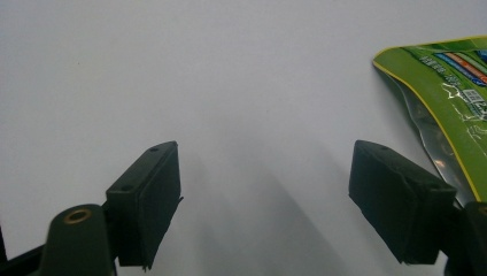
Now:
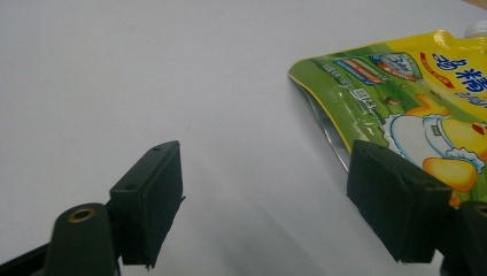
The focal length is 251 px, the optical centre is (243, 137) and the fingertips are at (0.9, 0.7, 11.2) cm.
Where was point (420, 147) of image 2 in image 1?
out of view
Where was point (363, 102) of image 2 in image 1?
[476, 106]
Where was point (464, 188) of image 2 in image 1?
out of view
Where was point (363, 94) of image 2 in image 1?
[475, 96]
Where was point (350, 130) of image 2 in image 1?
[459, 136]
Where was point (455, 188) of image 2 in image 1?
out of view
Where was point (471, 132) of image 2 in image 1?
out of view
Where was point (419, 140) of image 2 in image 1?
out of view
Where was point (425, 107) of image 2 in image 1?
out of view
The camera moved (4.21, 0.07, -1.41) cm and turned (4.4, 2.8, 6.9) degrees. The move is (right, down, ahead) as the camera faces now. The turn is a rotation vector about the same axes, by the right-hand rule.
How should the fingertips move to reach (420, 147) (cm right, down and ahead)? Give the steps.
Same point in image 1: out of view, so can't triangulate
Estimated depth ~ 14.2 cm
Right of the camera ~ 10.2 cm
Down from the camera ~ 0.6 cm
Offset = (right, down, depth) - fingertips = (10.2, 0.6, 14.2) - (0.9, 0.7, 11.2) = (9.3, -0.1, 3.0) cm
Is that point where the fingertips would close? no
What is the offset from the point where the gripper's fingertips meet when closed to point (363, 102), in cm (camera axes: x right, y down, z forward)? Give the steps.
Same point in image 1: (476, 106)
Lens distortion: small
With the camera's turn undone = (476, 106) rotated by (-4.4, -2.8, -6.9) degrees = (448, 101)
Shift in x = 448 - 363 = 85 px
Pixels from centre = 448 - 243 = 205 px
Depth = (focal length * move right - pixels from centre * move ahead) / shift = (251 * 4.21 - 205 * (-1.41)) / 85 = (1056.71 - (-289.05)) / 85 = 1345.76 / 85 = 15.8 cm
Right of the camera = (x - centre x) * depth / focal length = (363 - 243) * 15.8 / 251 = 7.6 cm
Down from the camera = (y - centre y) * depth / focal length = (102 - 137) * 15.8 / 251 = -2.2 cm
Offset = (right, down, depth) - fingertips = (7.6, -2.2, 15.8) - (0.9, 0.7, 11.2) = (6.7, -2.9, 4.6) cm
Is that point where the fingertips would close? no
